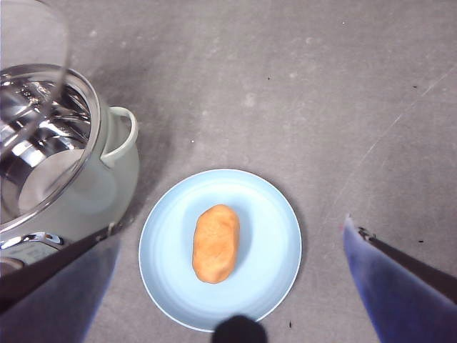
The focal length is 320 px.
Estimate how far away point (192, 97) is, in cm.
54.1
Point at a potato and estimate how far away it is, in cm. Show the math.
Pixel: (216, 236)
Edge pixels: (213, 283), (218, 204)
Apparent span = √((218 - 213)² + (283 - 204)²) = 79 px
True span ≈ 8.9 cm
Distance from the camera = focal length · true span / apparent span = 320 · 8.9 / 79 = 36.1 cm
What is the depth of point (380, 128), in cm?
47.1
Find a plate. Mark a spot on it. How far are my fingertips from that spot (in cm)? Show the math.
Where the fingertips would meet: at (233, 232), depth ≈ 13.4 cm
Plate: at (260, 280), depth ≈ 38.7 cm
Forward = object depth - fingertip depth = 38.7 - 13.4 = 25.3 cm
Right of the fingertips ≈ 3.2 cm
Down from the fingertips ≈ 10.6 cm
Distance = √(forward² + right² + down²) = √(25.3² + 3.2² + 10.6²) = 27.6 cm
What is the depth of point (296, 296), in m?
0.38
